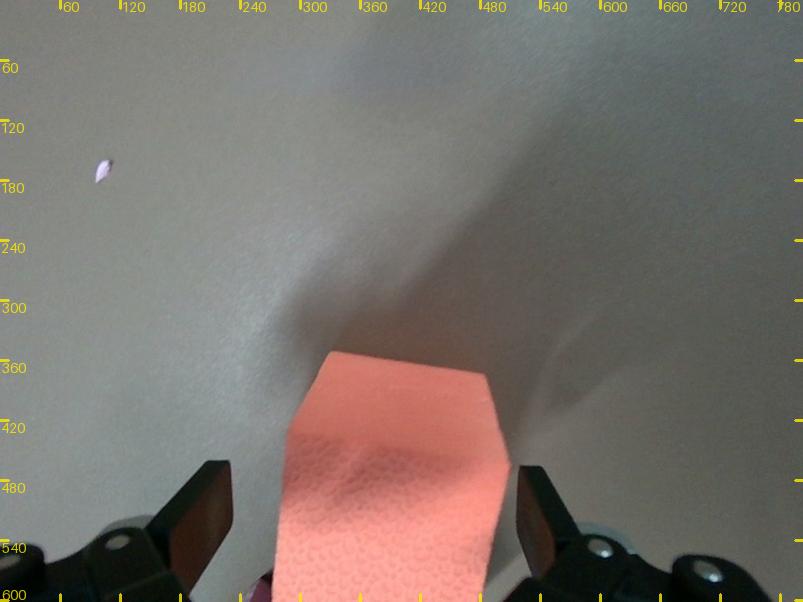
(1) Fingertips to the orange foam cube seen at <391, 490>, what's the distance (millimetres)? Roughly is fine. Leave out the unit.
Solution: 37
